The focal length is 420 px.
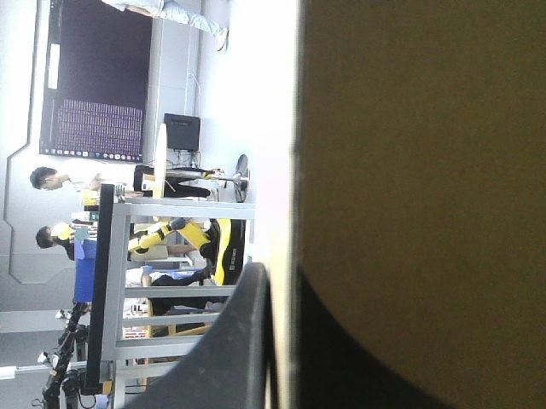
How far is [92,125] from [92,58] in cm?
85.4

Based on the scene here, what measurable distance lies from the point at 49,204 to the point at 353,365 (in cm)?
577.0

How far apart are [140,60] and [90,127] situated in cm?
109.6

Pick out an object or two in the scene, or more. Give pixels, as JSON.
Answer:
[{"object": "board", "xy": [426, 170]}]

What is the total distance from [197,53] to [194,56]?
6.9 centimetres

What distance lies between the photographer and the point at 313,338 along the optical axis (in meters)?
0.078

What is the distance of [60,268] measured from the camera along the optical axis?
526.1cm

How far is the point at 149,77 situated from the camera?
562.6 centimetres

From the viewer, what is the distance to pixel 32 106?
5.151 meters

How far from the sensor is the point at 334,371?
0.068 metres

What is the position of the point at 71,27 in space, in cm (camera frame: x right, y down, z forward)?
(-246.2, -194.2, 529.4)

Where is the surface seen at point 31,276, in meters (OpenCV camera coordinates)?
(-2.855, 1.120, 5.125)

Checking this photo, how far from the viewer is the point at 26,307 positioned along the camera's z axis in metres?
5.109

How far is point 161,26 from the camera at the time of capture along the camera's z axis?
5728 millimetres

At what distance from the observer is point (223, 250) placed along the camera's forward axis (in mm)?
4787
